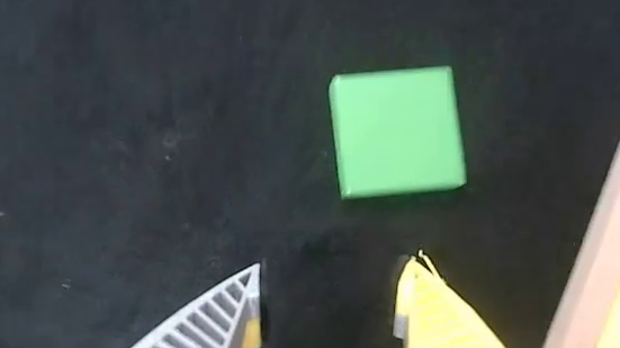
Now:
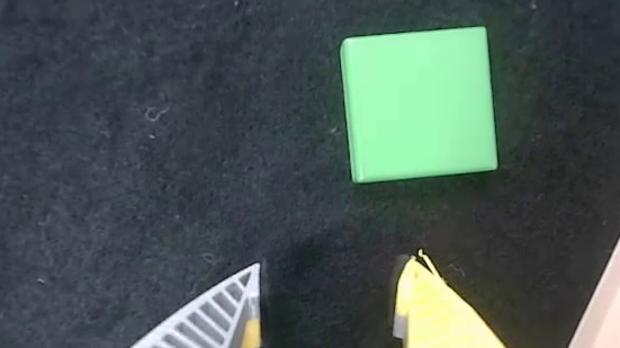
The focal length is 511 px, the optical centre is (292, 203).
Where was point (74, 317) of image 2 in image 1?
[91, 317]
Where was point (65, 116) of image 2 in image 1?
[93, 139]
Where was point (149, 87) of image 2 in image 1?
[166, 114]
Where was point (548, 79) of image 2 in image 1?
[509, 108]
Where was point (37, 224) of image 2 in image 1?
[62, 234]
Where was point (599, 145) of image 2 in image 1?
[557, 164]
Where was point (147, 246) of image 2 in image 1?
[160, 252]
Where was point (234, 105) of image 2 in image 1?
[239, 129]
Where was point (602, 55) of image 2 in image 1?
[554, 88]
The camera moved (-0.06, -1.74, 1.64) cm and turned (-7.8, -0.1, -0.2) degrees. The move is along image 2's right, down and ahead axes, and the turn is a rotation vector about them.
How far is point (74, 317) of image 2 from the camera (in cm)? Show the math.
In image 1: (91, 317)
Lens distortion: small
Without the rotation = (91, 317) rotated by (7.8, 0.1, 0.2) degrees = (96, 245)
Disparity in y = 245 − 317 = -72 px
Pixels from centre = 245 − 203 = 42 px
Depth = (focal length × move down − pixels from centre × move ahead) / disparity = (511 × (-1.74) − 42 × 1.64) / (-72) = (-889.14 − 68.88) / (-72) = -958.02 / (-72) = 13.3 cm
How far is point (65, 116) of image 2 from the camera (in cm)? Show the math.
In image 1: (93, 139)
Lens distortion: small
Without the rotation = (93, 139) rotated by (7.8, 0.1, 0.2) degrees = (89, 66)
Disparity in y = 66 − 116 = -50 px
Pixels from centre = 66 − 203 = -137 px
Depth = (focal length × move down − pixels from centre × move ahead) / disparity = (511 × (-1.74) − (-137) × 1.64) / (-50) = (-889.14 − (-224.68)) / (-50) = -664.46 / (-50) = 13.3 cm
